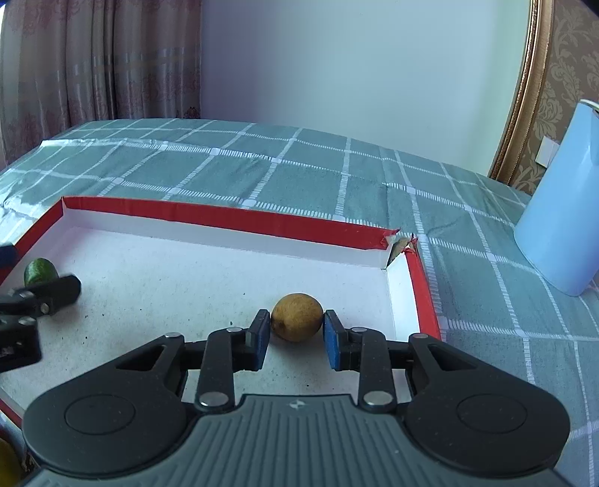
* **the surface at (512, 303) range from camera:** 208 mm.
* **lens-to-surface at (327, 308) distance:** 187 mm.
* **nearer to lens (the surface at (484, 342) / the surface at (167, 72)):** The surface at (484, 342).
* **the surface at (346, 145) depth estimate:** 449 mm.
